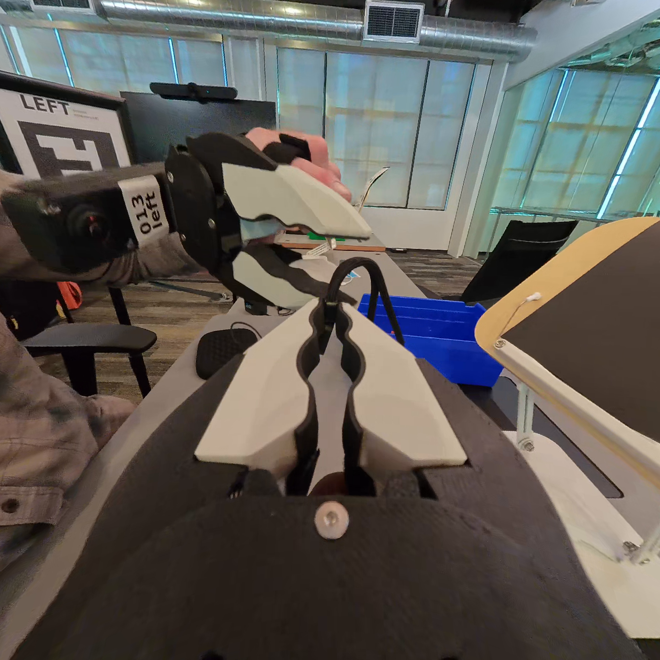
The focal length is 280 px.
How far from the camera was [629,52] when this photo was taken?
3453mm

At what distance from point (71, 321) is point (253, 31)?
4.01 meters

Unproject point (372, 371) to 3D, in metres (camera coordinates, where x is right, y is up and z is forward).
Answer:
(0.014, -0.013, 0.088)

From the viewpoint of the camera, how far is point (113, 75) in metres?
3.97

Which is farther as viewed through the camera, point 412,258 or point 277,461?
point 412,258

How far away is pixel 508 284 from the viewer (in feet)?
4.23

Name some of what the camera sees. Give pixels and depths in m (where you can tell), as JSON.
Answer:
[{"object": "black elastic cord", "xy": [357, 263]}, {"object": "chair armrest", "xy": [89, 339], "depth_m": 0.566}, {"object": "dark tilted board", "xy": [589, 321], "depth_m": 0.293}, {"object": "blue bin", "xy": [428, 339], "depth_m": 0.500}]

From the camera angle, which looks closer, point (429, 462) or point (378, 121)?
point (429, 462)

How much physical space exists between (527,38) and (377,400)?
551.5cm

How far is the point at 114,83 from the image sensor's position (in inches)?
157.85

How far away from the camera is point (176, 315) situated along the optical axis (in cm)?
246.2

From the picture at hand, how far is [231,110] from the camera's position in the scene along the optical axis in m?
3.10

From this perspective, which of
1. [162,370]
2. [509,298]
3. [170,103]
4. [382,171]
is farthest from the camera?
[170,103]

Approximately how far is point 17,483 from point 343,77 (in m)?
5.52

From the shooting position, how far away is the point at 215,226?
0.18m

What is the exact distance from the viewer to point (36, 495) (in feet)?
0.87

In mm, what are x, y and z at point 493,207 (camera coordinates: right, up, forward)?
(2743, 2046, 4637)

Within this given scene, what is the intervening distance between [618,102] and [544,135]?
3.554 feet
